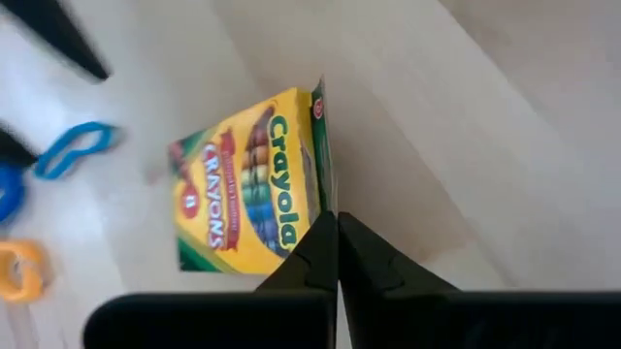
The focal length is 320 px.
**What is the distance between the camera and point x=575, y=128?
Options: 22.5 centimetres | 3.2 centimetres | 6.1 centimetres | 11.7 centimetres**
11.7 centimetres

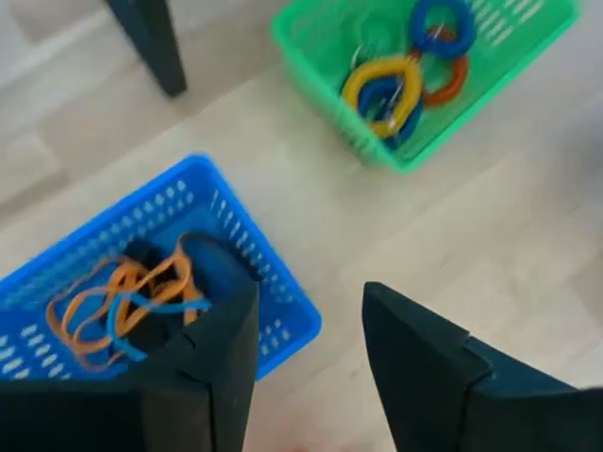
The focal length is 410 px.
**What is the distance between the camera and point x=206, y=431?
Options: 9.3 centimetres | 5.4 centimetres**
5.4 centimetres

